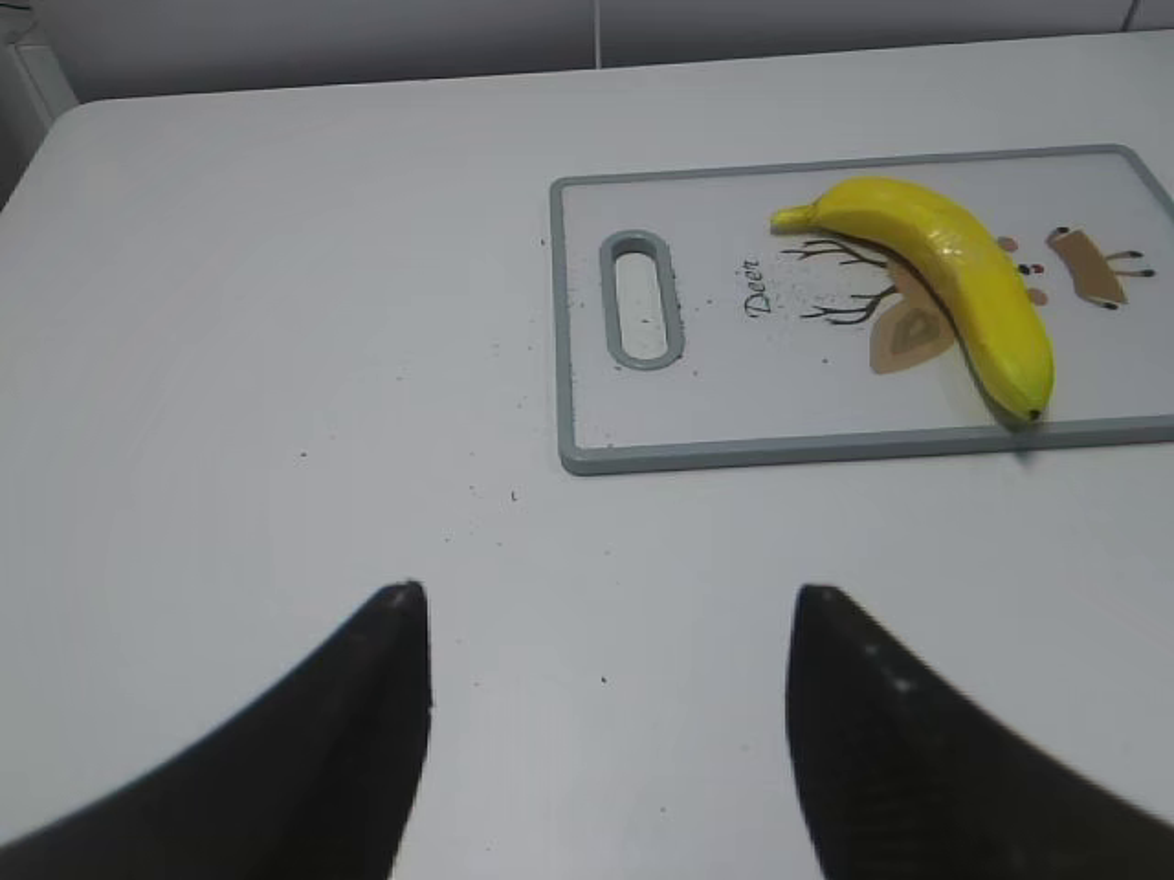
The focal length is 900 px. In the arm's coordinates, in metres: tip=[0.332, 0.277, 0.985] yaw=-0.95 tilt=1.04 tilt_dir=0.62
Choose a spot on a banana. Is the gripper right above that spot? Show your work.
Banana: pixel (899, 215)
Going straight down, the gripper lands: below the picture
Gap right in the picture ≈ 0.160 m
Gap up in the picture ≈ 0.333 m
Picture right, in the arm's axes = (cos(yaw), sin(yaw)) = (cos(-0.95), sin(-0.95)) = (0.582, -0.813)
Picture up, in the arm's axes = (-sin(yaw), cos(yaw)) = (0.813, 0.582)
Move = gap right · picture right + gap up · picture up = 0.160 · (0.582, -0.813) + 0.333 · (0.813, 0.582) = (0.364, 0.064) m
New position = tip + move = (0.332, 0.277) + (0.364, 0.064) = (0.696, 0.341) m
Length of the move = √(0.364² + 0.064²) = 0.370 m
Lined up (within 0.02 m)? 0.370 ≥ 0.02, so no
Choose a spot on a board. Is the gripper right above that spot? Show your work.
Board: pixel (809, 352)
Going straight down, the gripper lands: below the picture
Gap right in the picture ≈ 0.108 m
Gap up in the picture ≈ 0.261 m
Picture right, in the arm's axes = (cos(yaw), sin(yaw)) = (cos(-0.95), sin(-0.95)) = (0.582, -0.813)
Picture up, in the arm's axes = (-sin(yaw), cos(yaw)) = (0.813, 0.582)
Move = gap right · picture right + gap up · picture up = 0.108 · (0.582, -0.813) + 0.261 · (0.813, 0.582) = (0.275, 0.064) m
New position = tip + move = (0.332, 0.277) + (0.275, 0.064) = (0.607, 0.341) m
Length of the move = √(0.275² + 0.064²) = 0.282 m
Lined up (within 0.02 m)? 0.282 ≥ 0.02, so no
